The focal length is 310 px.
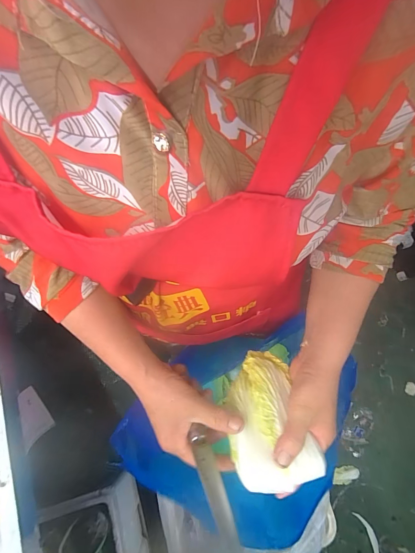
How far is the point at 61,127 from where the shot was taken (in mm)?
172

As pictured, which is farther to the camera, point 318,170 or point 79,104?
point 318,170

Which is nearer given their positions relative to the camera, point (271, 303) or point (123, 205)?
point (123, 205)

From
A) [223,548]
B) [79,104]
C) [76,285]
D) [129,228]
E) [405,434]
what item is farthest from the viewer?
[405,434]

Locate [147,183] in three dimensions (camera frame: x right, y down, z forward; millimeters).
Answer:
(-38, -59, 197)

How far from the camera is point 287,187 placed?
0.190m

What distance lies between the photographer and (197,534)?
2.653 feet

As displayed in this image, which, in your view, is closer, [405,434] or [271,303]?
[271,303]

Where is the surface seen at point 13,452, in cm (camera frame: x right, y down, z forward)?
(-24.4, 22.2, 38.9)

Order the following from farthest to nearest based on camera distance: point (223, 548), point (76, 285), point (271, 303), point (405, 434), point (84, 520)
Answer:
point (405, 434) > point (223, 548) > point (84, 520) > point (271, 303) > point (76, 285)

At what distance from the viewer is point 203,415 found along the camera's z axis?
0.318 m

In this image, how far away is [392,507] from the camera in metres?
1.071

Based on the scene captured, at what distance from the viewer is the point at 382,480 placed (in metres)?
1.093

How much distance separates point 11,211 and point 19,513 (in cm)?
37.4

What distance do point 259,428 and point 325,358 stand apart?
0.101 m

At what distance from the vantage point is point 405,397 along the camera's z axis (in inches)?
46.08

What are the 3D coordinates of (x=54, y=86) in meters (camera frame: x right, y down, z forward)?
(-0.079, -0.099, 0.160)

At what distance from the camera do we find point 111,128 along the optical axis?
0.174 meters

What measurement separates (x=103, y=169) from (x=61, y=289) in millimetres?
168

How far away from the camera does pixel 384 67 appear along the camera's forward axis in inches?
5.91

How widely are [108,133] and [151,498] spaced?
1.061 metres

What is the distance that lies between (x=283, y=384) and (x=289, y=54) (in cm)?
31.9

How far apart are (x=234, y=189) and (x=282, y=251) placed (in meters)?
0.064
